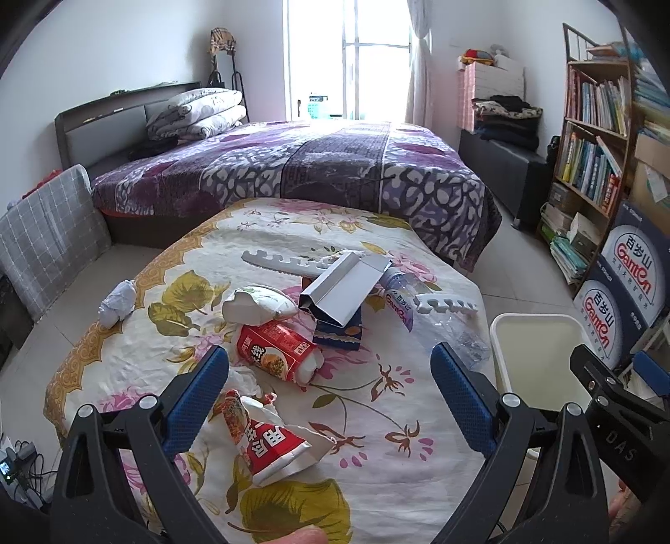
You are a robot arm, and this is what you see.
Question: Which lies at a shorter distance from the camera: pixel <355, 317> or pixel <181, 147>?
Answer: pixel <355, 317>

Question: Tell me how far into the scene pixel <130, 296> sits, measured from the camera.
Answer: 12.9 in

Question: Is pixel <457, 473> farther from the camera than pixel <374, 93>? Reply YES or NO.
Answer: NO

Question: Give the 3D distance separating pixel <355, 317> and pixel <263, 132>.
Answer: 55.5 in

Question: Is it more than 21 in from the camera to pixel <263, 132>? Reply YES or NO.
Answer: YES

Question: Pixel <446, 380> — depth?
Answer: 3.7 in

